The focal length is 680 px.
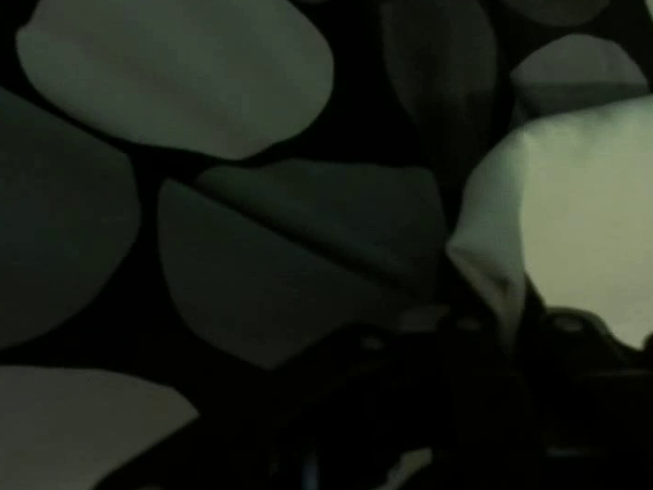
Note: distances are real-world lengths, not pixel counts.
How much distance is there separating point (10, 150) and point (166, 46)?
5.0 cm

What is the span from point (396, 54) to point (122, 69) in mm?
100

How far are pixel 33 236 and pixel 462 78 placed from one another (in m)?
0.161

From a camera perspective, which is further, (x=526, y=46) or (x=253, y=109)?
(x=526, y=46)

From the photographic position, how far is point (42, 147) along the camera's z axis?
6.77 inches

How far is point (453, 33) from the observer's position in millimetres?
251

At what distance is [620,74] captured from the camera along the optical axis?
0.283m

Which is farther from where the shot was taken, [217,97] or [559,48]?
[559,48]

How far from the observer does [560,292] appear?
0.208m

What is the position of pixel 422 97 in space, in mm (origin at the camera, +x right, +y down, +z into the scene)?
(35, -54, 247)

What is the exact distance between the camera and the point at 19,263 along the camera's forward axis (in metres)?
0.169

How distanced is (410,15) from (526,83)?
0.056 metres

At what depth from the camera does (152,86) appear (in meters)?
0.188

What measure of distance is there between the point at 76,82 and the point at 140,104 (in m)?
0.017

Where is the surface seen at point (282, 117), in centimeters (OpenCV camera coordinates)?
(-1.3, -3.9, 20.6)

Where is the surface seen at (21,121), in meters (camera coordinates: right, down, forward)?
(-0.075, -0.031, 0.171)

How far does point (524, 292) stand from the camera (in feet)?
0.470

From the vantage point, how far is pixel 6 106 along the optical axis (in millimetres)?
170

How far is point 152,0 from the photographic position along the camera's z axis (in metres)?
0.186

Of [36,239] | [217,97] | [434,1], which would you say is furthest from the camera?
[434,1]

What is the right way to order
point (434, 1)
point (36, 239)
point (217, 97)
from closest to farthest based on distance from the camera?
point (36, 239)
point (217, 97)
point (434, 1)

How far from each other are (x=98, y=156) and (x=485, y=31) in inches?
6.09
